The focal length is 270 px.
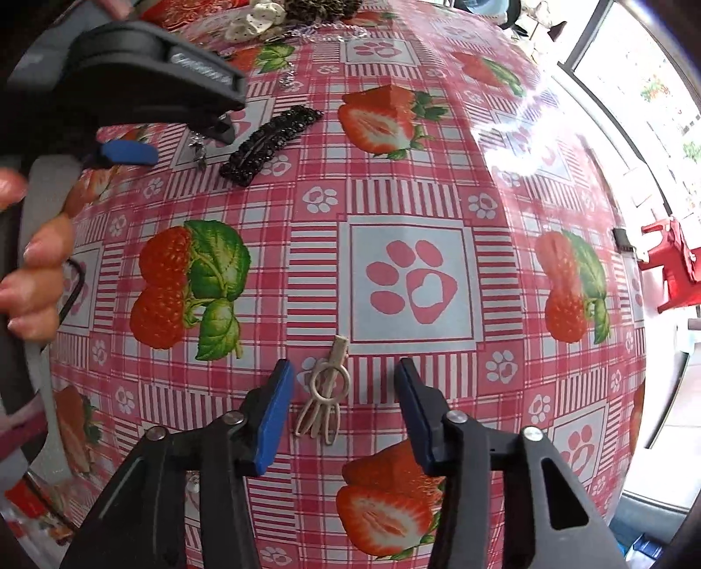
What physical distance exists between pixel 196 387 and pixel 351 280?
0.333ft

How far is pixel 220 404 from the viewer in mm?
123

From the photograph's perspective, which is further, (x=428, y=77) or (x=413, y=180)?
(x=428, y=77)

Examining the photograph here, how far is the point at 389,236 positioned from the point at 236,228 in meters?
0.086

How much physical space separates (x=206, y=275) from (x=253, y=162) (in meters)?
0.073

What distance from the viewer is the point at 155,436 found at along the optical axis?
0.061m

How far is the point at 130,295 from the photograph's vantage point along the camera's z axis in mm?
135

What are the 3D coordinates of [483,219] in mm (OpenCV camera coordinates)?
(84, -48, 141)

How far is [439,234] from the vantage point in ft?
0.456

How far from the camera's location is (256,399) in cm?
8.8

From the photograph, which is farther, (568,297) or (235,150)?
(235,150)

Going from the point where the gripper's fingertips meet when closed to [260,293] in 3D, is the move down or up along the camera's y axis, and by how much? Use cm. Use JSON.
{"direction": "up", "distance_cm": 3.9}

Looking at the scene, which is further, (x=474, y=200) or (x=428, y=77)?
(x=428, y=77)

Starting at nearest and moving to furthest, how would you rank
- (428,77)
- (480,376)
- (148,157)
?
1. (480,376)
2. (148,157)
3. (428,77)

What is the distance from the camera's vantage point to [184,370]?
0.126 meters

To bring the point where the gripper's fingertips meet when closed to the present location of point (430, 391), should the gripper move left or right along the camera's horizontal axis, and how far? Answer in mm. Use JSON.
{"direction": "right", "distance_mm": 30}

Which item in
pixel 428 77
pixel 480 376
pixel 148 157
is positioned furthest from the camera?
pixel 428 77

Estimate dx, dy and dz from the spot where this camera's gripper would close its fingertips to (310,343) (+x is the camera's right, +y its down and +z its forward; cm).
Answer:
(-1.7, -1.5, 0.0)

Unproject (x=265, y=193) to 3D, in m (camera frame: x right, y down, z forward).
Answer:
(-0.046, -0.063, 0.146)

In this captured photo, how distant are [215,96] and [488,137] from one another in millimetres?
184

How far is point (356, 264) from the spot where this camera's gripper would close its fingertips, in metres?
0.055

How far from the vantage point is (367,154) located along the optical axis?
15.1cm

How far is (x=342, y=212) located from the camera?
0.143 metres

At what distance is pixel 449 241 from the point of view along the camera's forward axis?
138 mm

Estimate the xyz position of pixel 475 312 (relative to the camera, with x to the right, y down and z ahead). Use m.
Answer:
(0.070, 0.007, 0.130)

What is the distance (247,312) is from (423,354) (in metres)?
0.091

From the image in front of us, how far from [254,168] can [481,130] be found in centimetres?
16.8
